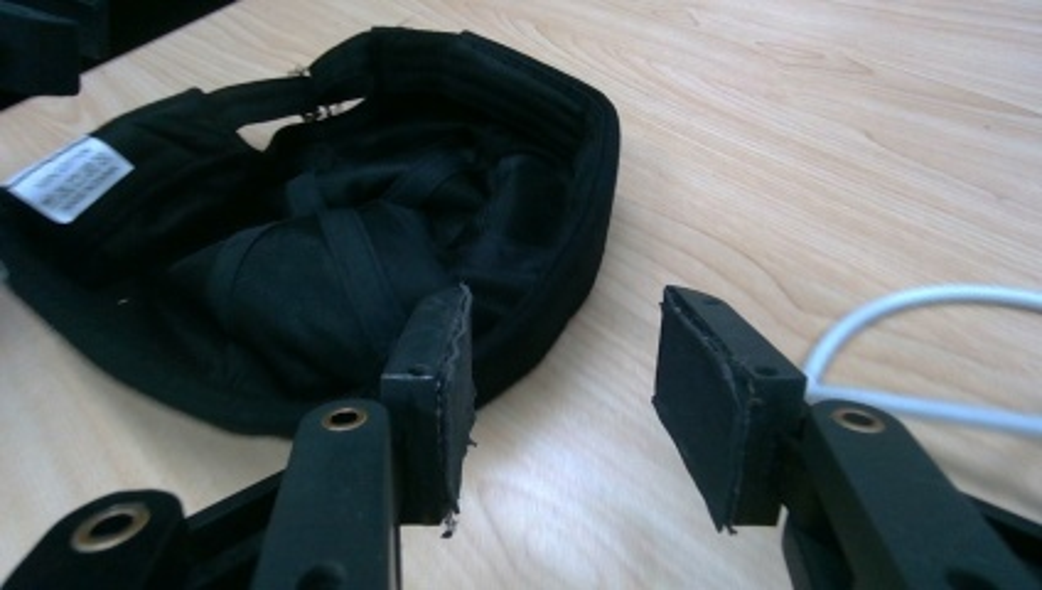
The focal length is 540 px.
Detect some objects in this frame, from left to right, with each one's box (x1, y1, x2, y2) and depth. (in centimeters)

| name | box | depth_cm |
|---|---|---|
| black cap | [0, 30, 619, 435] | 18.5 |
| white cable | [804, 285, 1042, 438] | 17.2 |

